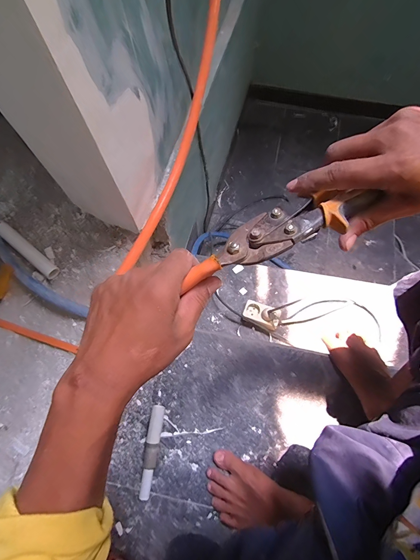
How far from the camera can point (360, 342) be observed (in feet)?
2.03

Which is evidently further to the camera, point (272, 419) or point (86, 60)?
point (272, 419)

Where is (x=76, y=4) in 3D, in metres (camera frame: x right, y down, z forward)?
(-0.126, -0.260, 0.264)

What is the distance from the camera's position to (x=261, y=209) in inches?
48.11

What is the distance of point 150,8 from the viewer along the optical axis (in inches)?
15.27

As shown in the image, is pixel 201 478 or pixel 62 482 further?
pixel 201 478

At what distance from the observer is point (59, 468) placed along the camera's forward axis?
18.4 centimetres

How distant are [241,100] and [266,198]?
0.50 m

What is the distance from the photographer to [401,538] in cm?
22.1

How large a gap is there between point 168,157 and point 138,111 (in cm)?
16.9

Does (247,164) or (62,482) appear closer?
(62,482)

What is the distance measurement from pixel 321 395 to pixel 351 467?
0.27m

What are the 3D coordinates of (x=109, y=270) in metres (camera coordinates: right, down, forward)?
(-0.194, -0.019, 0.540)

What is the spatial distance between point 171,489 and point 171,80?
76.9 centimetres

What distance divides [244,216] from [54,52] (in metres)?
0.99

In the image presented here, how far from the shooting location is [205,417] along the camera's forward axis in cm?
58.6

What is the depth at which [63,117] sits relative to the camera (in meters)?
0.32

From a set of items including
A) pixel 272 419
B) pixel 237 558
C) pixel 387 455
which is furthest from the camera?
pixel 272 419

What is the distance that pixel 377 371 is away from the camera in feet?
1.84

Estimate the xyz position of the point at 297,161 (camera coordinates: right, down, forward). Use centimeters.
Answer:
(39.7, -54.2, 128.2)

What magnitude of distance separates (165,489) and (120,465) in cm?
10.0

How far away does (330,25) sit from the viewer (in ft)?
4.05

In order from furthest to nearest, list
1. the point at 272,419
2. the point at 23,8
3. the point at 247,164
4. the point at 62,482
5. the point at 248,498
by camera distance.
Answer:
the point at 247,164, the point at 272,419, the point at 248,498, the point at 23,8, the point at 62,482
